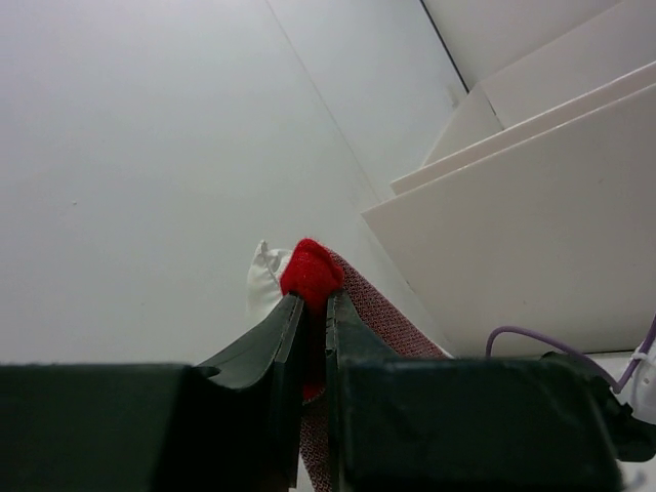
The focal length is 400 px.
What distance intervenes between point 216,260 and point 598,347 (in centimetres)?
94.8

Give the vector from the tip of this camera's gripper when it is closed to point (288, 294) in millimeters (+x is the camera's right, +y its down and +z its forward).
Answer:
(-8, -2, -16)

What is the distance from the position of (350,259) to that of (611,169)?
59.3 cm

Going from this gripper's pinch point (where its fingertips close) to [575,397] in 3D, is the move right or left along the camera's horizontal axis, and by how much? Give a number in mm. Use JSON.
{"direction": "right", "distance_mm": 26}

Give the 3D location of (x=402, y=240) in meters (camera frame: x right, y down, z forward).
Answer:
(0.197, -0.031, 1.107)

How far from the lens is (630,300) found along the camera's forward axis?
0.895 metres

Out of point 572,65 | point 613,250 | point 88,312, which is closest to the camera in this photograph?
point 88,312

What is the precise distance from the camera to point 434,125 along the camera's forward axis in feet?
5.347

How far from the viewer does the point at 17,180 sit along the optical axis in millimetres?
574

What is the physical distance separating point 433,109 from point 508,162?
904 millimetres

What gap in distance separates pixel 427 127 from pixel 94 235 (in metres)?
1.308

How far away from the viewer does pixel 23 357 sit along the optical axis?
525mm

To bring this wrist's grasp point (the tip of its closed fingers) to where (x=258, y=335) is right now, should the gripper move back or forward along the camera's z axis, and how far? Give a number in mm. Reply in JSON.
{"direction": "back", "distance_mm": 52}

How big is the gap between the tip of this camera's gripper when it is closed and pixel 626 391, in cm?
52.8

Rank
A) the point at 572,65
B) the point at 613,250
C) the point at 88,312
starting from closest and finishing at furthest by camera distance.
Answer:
1. the point at 88,312
2. the point at 613,250
3. the point at 572,65

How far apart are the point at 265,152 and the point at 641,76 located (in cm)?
75.6

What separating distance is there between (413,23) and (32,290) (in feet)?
5.918

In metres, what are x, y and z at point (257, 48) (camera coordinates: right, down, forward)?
(-0.186, -0.515, 1.010)

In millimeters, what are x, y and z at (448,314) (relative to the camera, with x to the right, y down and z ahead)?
(346, 184, 1177)

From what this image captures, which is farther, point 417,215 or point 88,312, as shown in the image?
point 417,215

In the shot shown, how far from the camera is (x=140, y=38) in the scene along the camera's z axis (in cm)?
77.7

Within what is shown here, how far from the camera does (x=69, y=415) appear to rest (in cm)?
3.2

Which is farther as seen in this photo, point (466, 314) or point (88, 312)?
point (466, 314)

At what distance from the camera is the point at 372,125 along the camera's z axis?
1292 millimetres

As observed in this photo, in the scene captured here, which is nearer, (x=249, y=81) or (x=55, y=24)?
(x=55, y=24)

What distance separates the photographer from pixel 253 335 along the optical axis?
0.321 feet

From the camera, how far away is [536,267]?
0.962 metres
